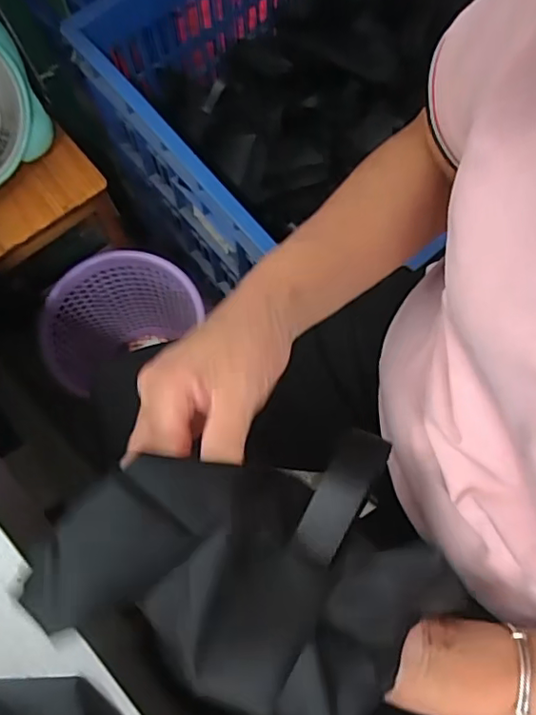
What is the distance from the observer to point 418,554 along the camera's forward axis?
26.5cm

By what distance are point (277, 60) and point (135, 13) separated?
0.771 ft

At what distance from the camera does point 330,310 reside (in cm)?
38.0

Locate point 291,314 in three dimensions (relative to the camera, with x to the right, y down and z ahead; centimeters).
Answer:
(1.4, -1.9, 33.5)

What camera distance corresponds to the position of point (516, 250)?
0.833 ft

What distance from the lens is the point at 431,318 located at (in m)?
0.44

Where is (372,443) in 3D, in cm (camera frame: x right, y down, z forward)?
(6.2, 5.6, 32.5)

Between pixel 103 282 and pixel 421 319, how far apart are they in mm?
716

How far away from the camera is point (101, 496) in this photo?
0.792 ft

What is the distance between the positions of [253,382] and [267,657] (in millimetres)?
139

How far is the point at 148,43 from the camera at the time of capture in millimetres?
978

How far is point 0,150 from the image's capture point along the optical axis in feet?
2.76

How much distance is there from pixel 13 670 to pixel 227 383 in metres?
0.27

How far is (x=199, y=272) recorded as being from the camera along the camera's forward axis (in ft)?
3.87

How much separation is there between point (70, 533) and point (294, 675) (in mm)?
118

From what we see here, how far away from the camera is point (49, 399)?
36.58 inches

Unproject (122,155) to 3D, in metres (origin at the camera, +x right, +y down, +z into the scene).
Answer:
(-0.271, -0.356, 1.114)

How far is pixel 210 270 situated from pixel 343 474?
86.1 cm
